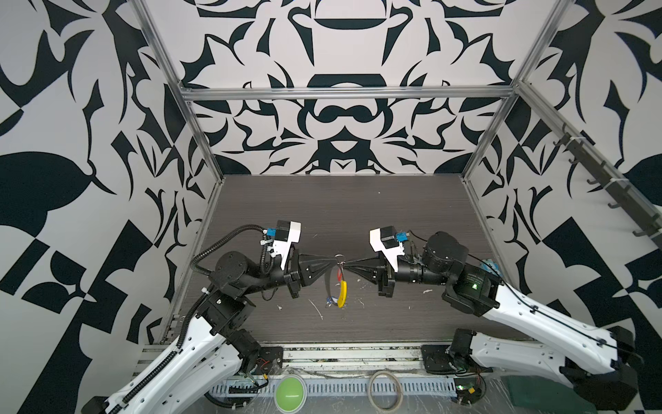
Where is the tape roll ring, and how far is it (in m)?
(401, 392), 0.688 m
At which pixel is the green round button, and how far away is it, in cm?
(290, 394), 68.9 cm
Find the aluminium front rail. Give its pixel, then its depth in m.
(322, 359), 0.762 m
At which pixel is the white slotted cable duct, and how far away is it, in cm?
(406, 385), 72.1 cm
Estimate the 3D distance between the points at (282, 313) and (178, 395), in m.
0.363
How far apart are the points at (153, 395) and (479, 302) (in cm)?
56.3
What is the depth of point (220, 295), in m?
0.512
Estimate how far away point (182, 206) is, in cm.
99.0
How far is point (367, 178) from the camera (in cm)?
125.0
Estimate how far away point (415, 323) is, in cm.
82.8
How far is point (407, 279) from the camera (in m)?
0.512
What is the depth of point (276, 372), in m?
0.730
